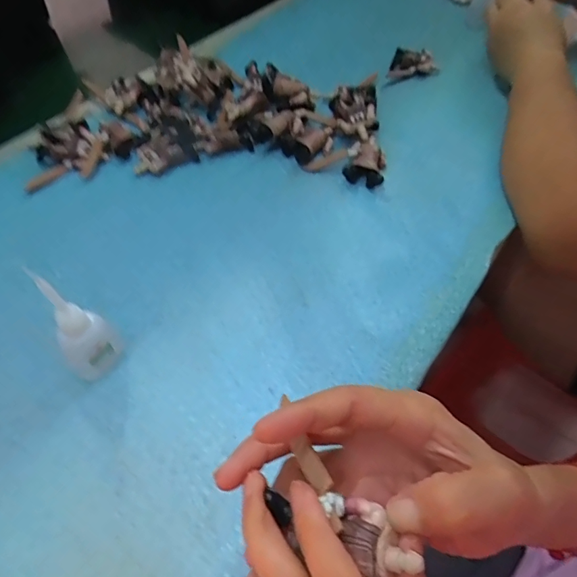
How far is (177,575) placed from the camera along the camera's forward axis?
24.2cm

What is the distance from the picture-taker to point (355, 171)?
414 millimetres

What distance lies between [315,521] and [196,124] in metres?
0.372

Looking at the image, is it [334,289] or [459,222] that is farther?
[459,222]

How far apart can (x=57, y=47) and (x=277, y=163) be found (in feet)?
1.257

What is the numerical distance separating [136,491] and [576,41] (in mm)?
771

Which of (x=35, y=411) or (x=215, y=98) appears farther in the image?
(x=215, y=98)

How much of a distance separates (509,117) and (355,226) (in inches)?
9.17

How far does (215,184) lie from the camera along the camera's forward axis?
40.2 centimetres

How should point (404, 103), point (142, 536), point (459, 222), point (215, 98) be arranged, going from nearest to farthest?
point (142, 536) < point (459, 222) < point (215, 98) < point (404, 103)

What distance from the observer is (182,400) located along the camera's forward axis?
29.4cm

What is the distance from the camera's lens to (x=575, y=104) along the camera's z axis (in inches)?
15.28

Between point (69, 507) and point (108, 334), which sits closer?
point (69, 507)

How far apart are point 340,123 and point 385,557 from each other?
1.247ft

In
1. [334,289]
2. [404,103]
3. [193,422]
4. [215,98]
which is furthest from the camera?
[404,103]

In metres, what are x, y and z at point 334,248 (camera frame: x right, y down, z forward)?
(0.039, -0.034, 0.364)

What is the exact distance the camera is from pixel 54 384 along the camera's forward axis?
0.978 feet

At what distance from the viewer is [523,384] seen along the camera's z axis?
987 mm

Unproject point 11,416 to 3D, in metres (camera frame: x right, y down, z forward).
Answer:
(-0.178, 0.082, 0.285)

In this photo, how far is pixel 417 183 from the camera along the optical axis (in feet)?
1.418

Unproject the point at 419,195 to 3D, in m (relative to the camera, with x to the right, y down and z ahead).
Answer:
(0.128, -0.091, 0.420)

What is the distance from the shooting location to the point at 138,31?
27.40 inches

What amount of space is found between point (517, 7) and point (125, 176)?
42.1 cm
